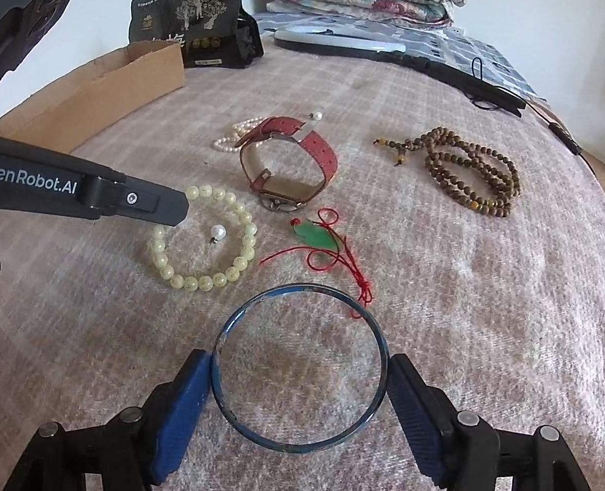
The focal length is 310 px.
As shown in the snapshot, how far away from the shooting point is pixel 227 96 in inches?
12.34

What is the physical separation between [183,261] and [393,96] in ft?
1.004

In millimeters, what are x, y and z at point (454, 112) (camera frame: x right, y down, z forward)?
(185, -167, 320)

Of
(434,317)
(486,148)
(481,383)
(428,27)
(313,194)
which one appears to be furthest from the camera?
(428,27)

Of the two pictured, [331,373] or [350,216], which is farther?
[350,216]

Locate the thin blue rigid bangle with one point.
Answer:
(224, 337)

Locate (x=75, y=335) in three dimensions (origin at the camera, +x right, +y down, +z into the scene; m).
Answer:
(-0.130, 0.048, 0.134)

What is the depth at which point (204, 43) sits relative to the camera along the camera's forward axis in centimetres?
37.4

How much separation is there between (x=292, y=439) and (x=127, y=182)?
129 mm

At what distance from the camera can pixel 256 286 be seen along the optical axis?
0.519 ft

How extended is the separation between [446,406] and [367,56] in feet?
1.700

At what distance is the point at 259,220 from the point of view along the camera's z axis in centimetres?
18.8

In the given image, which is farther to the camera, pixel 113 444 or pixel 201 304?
pixel 201 304

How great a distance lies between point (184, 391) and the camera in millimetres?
79

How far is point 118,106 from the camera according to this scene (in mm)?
281

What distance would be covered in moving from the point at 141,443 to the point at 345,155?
0.743 ft

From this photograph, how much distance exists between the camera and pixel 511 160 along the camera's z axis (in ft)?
0.844

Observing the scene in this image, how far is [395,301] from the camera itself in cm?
15.4
